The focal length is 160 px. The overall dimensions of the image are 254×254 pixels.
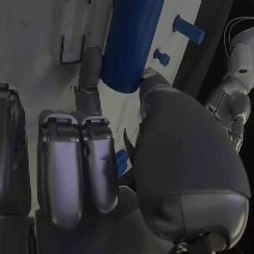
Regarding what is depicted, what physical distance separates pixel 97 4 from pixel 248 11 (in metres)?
1.357

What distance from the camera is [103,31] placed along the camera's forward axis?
0.113 metres

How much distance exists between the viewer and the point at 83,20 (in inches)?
3.86

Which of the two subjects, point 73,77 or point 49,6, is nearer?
point 49,6

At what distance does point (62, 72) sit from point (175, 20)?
16.3 cm

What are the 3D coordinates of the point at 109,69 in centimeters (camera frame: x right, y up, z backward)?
(-1.2, 3.2, -11.1)

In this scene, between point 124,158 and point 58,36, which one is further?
point 124,158

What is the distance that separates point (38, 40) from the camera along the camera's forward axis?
9.2 centimetres

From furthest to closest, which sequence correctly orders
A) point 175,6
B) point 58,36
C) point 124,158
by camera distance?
point 124,158 > point 175,6 > point 58,36

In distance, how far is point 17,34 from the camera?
3.10 inches

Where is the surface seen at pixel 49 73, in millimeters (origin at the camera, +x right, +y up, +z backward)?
(-60, 32, -113)

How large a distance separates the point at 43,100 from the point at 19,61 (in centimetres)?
3.6

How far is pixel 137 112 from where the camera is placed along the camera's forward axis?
25.6 cm

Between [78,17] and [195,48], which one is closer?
[78,17]

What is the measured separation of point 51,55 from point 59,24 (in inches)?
0.91

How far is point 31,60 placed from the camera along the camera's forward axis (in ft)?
0.315

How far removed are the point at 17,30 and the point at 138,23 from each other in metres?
0.078

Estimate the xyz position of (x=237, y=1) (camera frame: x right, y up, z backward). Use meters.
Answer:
(0.863, 0.718, -0.901)

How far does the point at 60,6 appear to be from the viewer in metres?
0.090

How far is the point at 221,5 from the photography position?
14.52 inches

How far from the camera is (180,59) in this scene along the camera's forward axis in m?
0.292

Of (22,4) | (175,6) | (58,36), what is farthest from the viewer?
(175,6)

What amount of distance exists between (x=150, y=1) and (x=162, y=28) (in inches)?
4.31
